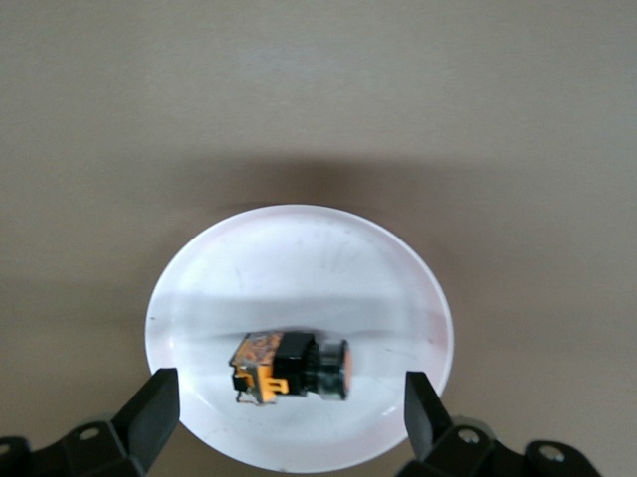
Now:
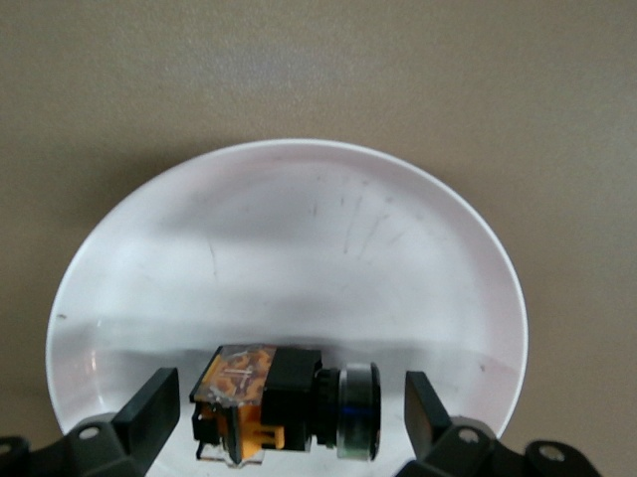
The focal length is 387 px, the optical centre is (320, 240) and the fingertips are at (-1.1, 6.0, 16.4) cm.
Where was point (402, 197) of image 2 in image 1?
[356, 229]
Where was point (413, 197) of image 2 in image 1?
[362, 229]
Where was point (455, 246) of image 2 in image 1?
[395, 259]
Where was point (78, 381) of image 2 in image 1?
[163, 354]
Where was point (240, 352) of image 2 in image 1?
[260, 336]
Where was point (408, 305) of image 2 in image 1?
[369, 299]
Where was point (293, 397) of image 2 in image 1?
[291, 362]
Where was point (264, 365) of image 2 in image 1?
[275, 343]
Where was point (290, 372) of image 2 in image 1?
[290, 347]
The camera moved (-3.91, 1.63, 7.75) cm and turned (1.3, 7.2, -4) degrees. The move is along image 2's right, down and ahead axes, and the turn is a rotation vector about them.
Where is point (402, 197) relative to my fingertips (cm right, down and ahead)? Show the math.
Match in image 1: (356, 229)
Lens distortion: small
Without the rotation = (356, 229) rotated by (-1.3, -7.2, 4) degrees = (308, 239)
Disparity in x = 308 - 402 = -94 px
Pixels from centre = 308 - 320 = -12 px
Depth = (focal length * move right - pixels from centre * move ahead) / disparity = (387 * (-3.91) - (-12) * 7.75) / (-94) = (-1513.17 - (-93)) / (-94) = -1420.17 / (-94) = 15.1 cm
Right of the camera = (x - centre x) * depth / focal length = (402 - 320) * 15.1 / 387 = 3.2 cm
Down from the camera = (y - centre y) * depth / focal length = (197 - 240) * 15.1 / 387 = -1.7 cm
Offset = (right, down, depth) - fingertips = (3.2, -1.7, 15.1) - (-1.1, 6.0, 16.4) = (4.3, -7.7, -1.3) cm
Between the fingers? no
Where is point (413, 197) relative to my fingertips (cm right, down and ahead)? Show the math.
Match in image 1: (362, 229)
Lens distortion: small
Without the rotation = (362, 229) rotated by (-1.3, -7.2, 4) degrees = (314, 239)
Disparity in x = 314 - 413 = -99 px
Pixels from centre = 314 - 320 = -6 px
Depth = (focal length * move right - pixels from centre * move ahead) / disparity = (387 * (-3.91) - (-6) * 7.75) / (-99) = (-1513.17 - (-46.5)) / (-99) = -1466.67 / (-99) = 14.8 cm
Right of the camera = (x - centre x) * depth / focal length = (413 - 320) * 14.8 / 387 = 3.6 cm
Down from the camera = (y - centre y) * depth / focal length = (197 - 240) * 14.8 / 387 = -1.6 cm
Offset = (right, down, depth) - fingertips = (3.6, -1.6, 14.8) - (-1.1, 6.0, 16.4) = (4.7, -7.6, -1.6) cm
Between the fingers? no
